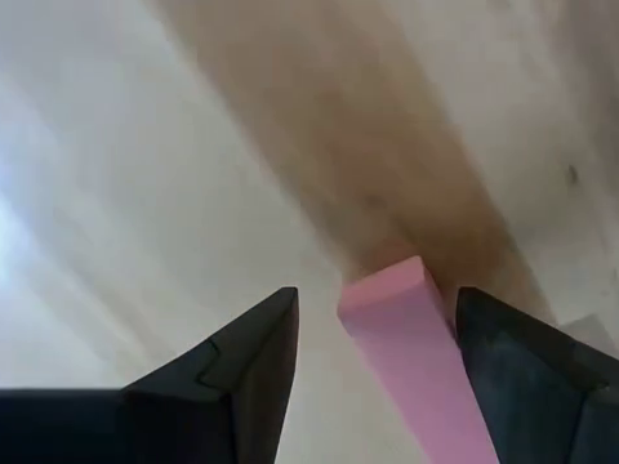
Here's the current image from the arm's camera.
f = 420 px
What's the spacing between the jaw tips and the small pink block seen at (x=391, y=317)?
9 millimetres

